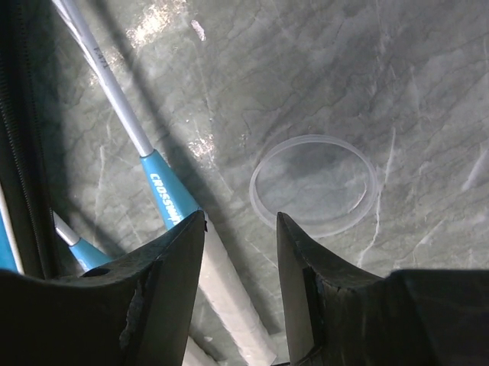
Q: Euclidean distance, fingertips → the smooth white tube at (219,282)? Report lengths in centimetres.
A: 6.0
